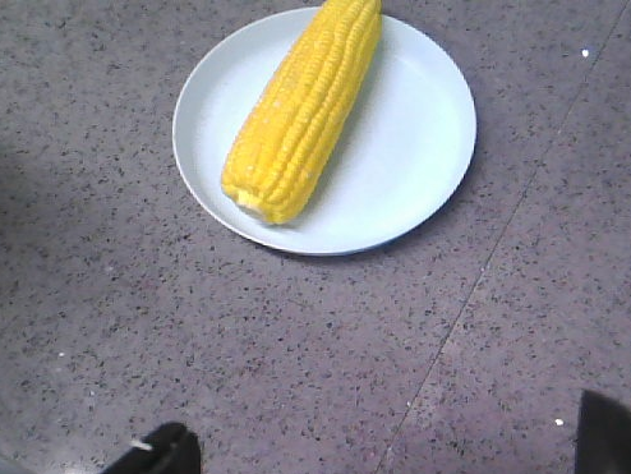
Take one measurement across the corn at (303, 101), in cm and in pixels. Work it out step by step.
Actual span ≈ 4.7 cm
Edges: (268, 84), (344, 121)
Span in pixels = √((344 − 268)² + (121 − 84)²) = 85 px
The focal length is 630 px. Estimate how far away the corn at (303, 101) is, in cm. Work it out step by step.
Distance = focal length × actual span / span in pixels = 630 × 4.7 / 85 = 34.8 cm
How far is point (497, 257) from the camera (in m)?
0.370
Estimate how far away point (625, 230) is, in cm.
37.8
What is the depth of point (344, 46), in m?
0.373
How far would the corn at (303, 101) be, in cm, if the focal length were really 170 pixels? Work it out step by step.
Distance = focal length × actual span / span in pixels = 170 × 4.7 / 85 = 9.4 cm
